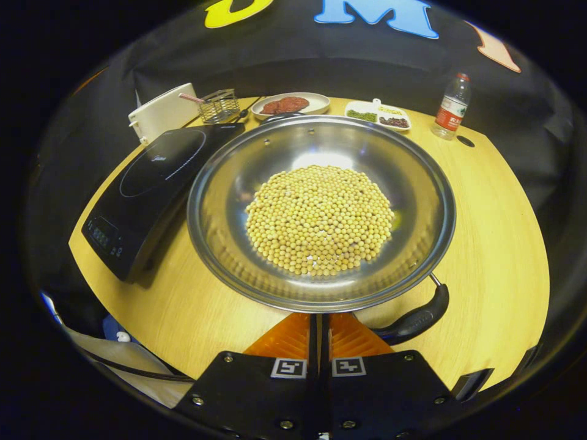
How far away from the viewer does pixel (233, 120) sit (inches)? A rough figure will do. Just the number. 18
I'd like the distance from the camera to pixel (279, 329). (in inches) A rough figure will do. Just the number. 4
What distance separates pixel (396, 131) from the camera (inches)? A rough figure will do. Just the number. 14
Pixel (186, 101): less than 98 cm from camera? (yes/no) yes
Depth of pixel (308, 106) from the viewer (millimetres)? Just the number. 458
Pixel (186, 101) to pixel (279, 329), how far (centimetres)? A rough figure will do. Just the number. 68
